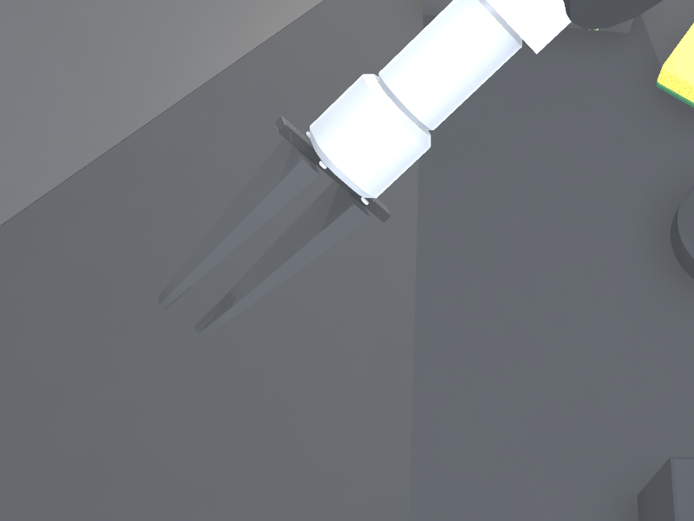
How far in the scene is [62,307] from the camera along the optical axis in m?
1.035

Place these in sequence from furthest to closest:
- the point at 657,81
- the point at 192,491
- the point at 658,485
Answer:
the point at 657,81 → the point at 192,491 → the point at 658,485

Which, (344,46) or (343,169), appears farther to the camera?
(344,46)

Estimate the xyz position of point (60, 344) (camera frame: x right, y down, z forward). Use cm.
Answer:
(-23.9, 7.0, 102.2)

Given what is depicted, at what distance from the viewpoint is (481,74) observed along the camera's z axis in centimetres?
64.9

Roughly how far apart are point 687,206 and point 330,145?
0.474m

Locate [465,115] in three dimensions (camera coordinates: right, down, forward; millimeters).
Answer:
(107, -130, 1105)

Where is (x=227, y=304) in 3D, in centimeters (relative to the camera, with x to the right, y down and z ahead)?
(-6.9, 2.5, 70.9)

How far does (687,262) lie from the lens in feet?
3.357

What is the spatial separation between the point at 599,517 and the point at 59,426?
0.436 m

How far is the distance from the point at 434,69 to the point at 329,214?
10.3 centimetres

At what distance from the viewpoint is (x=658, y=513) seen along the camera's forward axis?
0.885 m

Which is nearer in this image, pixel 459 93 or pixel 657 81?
pixel 459 93

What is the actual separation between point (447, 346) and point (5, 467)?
0.370m

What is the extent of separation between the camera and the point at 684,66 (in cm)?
108.4

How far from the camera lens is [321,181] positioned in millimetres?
1080

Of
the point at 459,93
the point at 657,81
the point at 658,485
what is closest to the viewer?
the point at 459,93

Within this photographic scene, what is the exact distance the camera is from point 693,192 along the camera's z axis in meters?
1.031

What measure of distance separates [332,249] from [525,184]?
180mm

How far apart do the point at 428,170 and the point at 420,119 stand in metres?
0.431

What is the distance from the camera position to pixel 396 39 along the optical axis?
113.9cm

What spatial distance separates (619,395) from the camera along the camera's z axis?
3.267 ft
